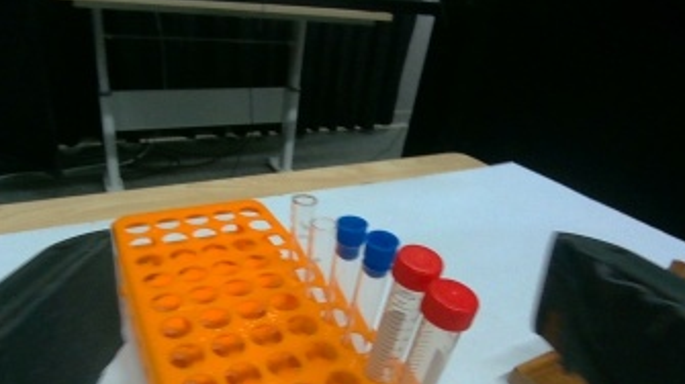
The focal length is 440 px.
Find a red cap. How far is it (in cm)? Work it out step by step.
Position in the image: (450, 301)
Opposite edges: (440, 327), (459, 282)
Apparent size = √((459 - 440)² + (327 - 282)²) = 49 px
Actual size ≈ 2.0 cm
Depth = focal length · actual size / apparent size = 440 · 2.0 / 49 = 18.0 cm
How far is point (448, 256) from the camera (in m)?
0.429
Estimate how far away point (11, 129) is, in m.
1.575
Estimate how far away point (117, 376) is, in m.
0.271
